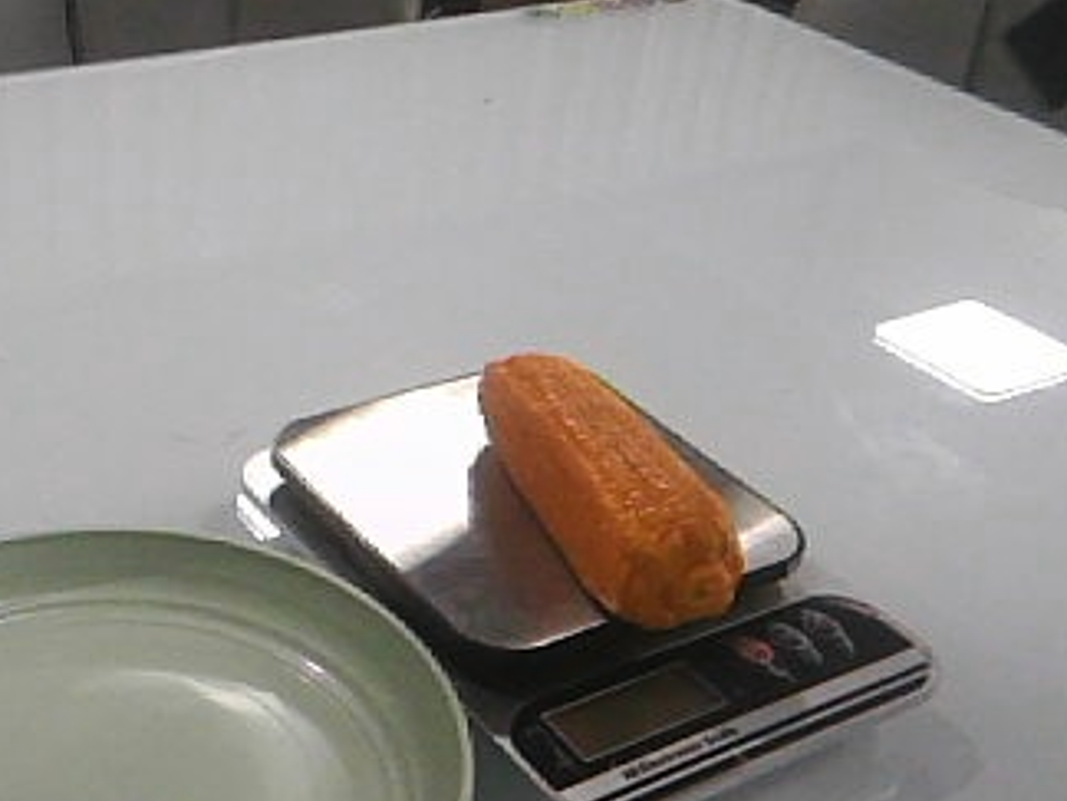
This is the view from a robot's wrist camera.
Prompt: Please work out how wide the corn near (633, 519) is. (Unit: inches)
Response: 1.8 in or so.

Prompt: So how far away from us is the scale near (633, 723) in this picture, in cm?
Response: Depth: 46.2 cm.

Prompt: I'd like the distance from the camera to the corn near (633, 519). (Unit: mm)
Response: Roughly 456 mm.

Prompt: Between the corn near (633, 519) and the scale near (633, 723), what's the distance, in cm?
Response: Straight line: 5.9 cm.

